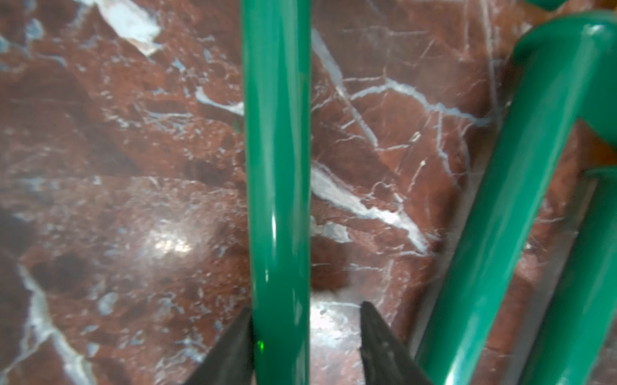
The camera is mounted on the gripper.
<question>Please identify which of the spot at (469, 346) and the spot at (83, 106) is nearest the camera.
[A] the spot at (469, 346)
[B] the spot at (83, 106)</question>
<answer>B</answer>
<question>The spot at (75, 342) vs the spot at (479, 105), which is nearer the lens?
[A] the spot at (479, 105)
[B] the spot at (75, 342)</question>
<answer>B</answer>
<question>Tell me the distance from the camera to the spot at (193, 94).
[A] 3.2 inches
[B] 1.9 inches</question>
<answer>A</answer>
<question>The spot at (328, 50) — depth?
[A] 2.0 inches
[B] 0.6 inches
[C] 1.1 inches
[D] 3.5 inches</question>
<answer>D</answer>
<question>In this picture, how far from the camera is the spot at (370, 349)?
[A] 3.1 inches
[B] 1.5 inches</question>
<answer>A</answer>
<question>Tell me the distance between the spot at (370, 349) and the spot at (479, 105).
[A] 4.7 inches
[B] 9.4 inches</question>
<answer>A</answer>
